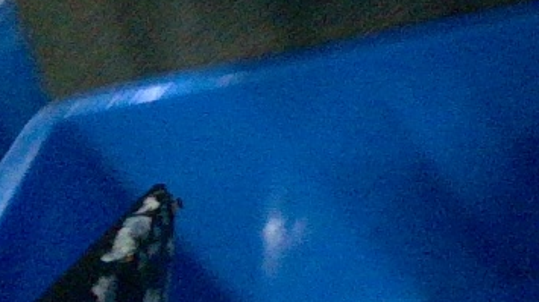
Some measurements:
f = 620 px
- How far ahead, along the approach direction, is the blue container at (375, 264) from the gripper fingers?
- 16.5 centimetres
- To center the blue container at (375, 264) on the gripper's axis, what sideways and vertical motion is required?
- 2.4 centimetres right, 20.5 centimetres down
